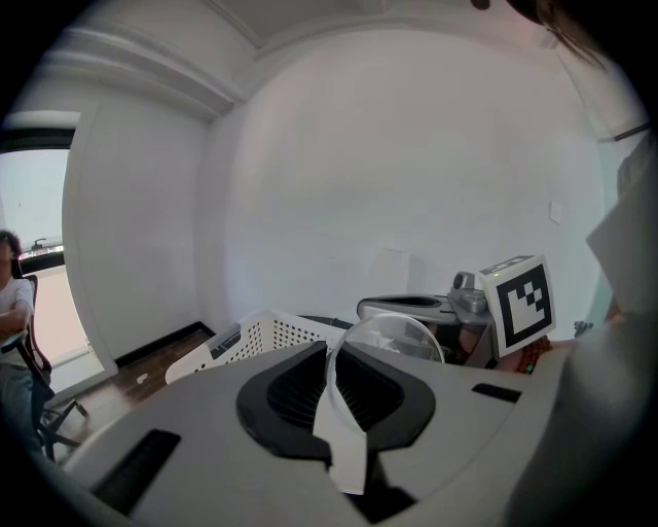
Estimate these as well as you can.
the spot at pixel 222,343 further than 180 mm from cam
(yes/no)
yes
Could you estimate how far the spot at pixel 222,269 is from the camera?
964 mm
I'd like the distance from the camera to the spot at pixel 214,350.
216 mm
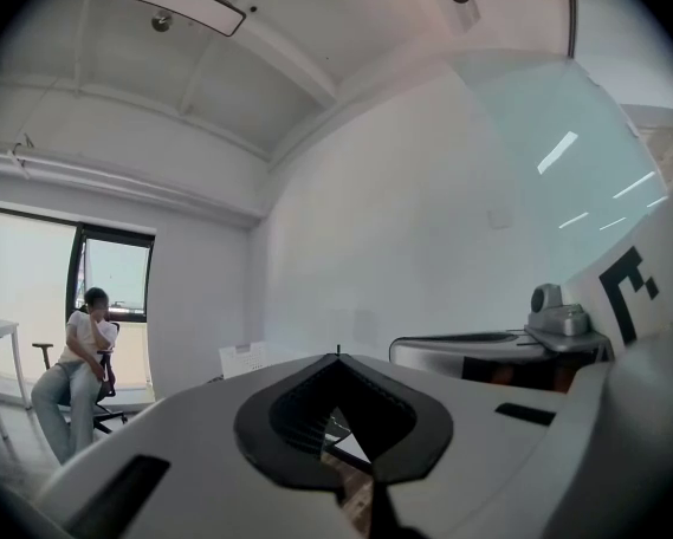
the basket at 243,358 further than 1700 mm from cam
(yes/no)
no
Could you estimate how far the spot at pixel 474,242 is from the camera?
629 mm
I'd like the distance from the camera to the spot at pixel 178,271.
1405 mm
